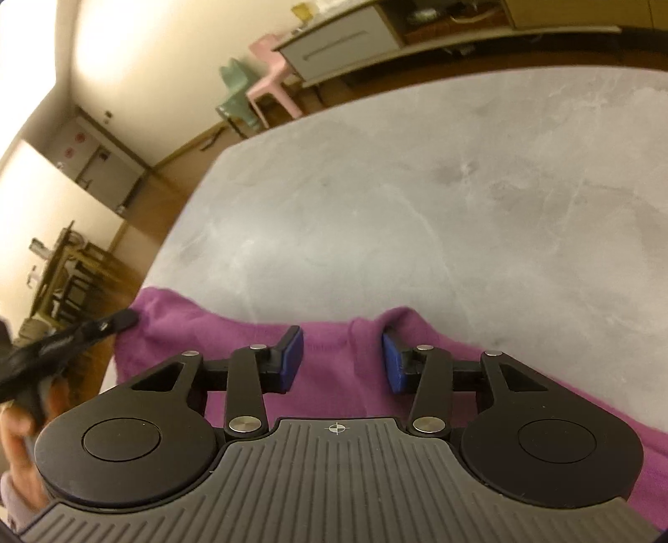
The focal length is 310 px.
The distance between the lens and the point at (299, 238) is 31 centimeters.
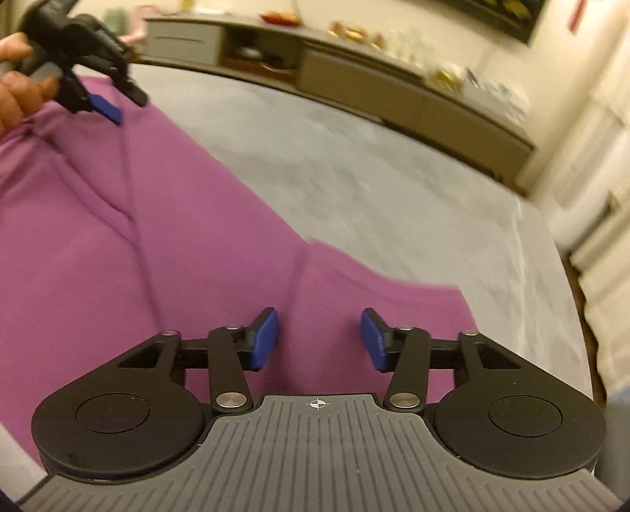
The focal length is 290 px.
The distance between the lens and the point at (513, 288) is 27 centimeters.
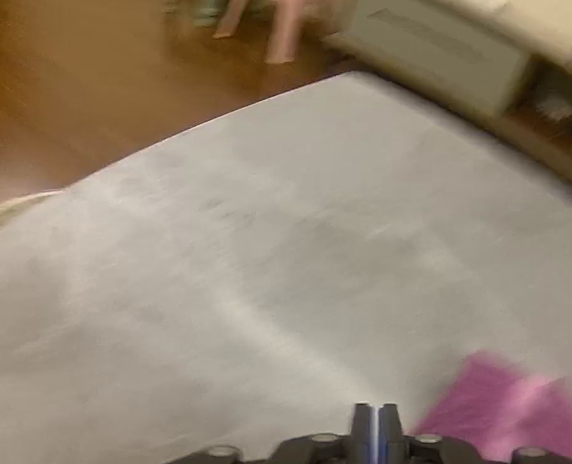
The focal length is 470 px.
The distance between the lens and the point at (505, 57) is 119 centimeters.
